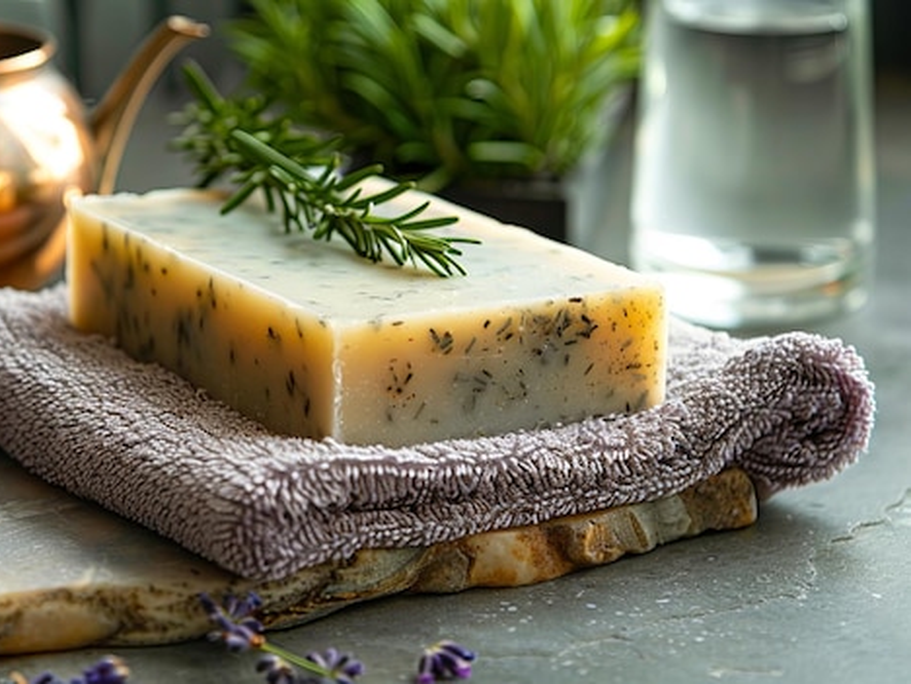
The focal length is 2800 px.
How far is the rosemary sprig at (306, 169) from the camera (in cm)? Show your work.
Edges: (174, 117), (463, 276)
Actual size ≈ 8.7 cm
Apparent size = sqrt((463 - 174)^2 + (276 - 117)^2) = 330 px
Distance = focal length * actual size / apparent size = 2800 * 8.7 / 330 = 73.8 cm
